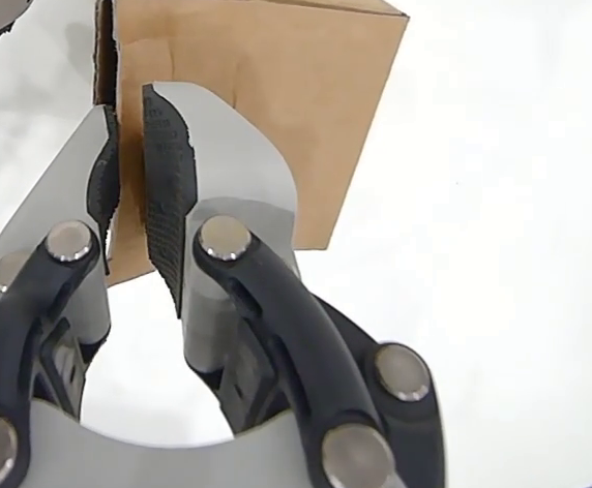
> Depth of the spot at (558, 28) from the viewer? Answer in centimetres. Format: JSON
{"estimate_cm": 22.0}
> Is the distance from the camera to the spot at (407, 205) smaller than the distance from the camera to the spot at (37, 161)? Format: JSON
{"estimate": false}
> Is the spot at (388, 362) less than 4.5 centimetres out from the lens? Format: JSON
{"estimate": false}
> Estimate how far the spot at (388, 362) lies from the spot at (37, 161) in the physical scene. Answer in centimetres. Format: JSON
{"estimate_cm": 21.3}
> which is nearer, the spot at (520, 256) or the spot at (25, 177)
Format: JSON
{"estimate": "spot at (25, 177)"}
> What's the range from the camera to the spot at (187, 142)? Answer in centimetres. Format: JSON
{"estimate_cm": 9.5}
